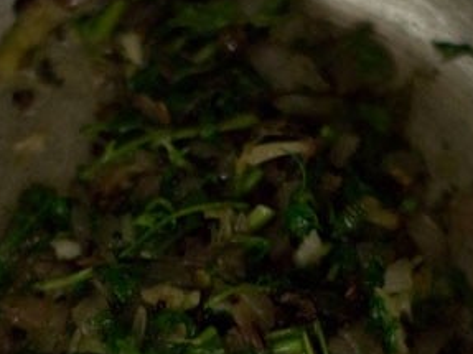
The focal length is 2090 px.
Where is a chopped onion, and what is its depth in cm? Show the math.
Location: (274, 152)
Edge pixels: (238, 158), (315, 144)
Apparent span = sqrt((315 - 238)^2 + (158 - 144)^2) = 78 px
Physical span ≈ 1.8 cm
Depth = focal length * physical span / apparent span = 2090 * 1.8 / 78 = 48.2 cm
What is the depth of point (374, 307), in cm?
46.6
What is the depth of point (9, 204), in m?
0.498
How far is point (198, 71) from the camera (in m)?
0.497
